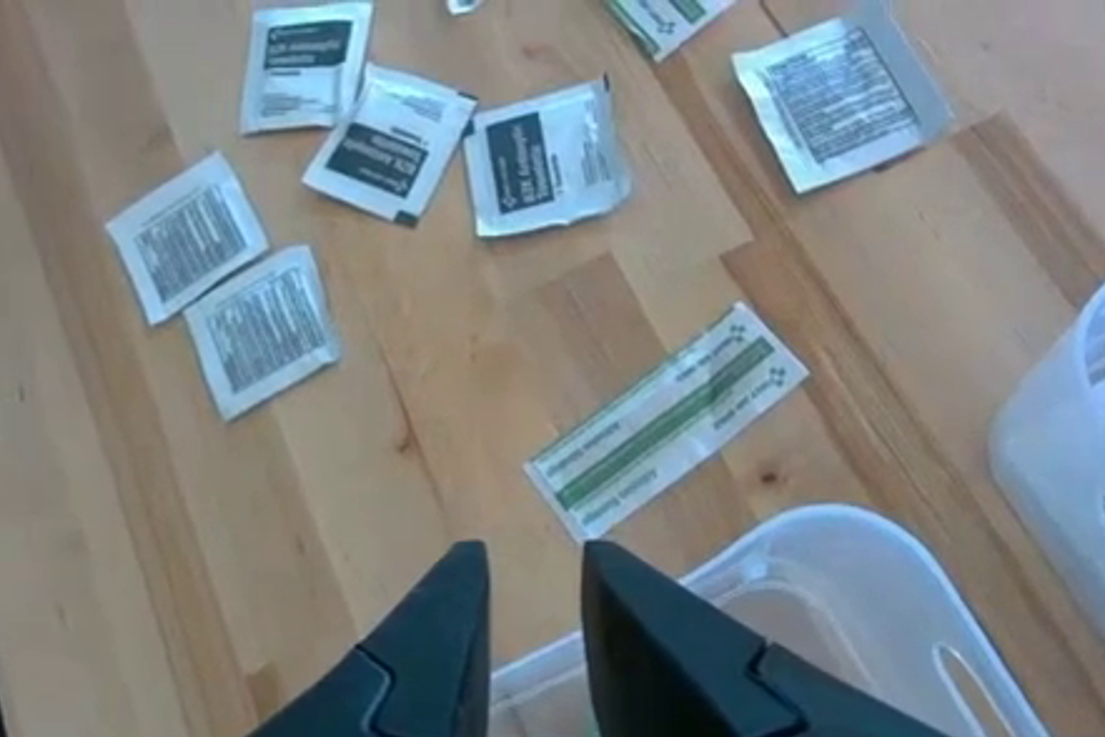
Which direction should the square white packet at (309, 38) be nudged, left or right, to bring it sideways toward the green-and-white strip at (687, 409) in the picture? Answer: right
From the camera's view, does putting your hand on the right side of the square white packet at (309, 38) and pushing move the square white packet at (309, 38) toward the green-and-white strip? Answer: no
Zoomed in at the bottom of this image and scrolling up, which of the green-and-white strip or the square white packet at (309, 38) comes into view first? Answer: the green-and-white strip
